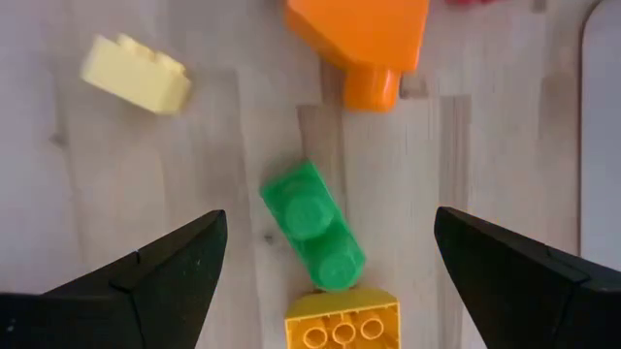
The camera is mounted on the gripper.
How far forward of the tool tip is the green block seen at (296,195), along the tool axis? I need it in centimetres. Close to 3.4 cm.
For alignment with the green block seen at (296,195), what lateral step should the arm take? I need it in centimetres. 1.7 cm to the left.
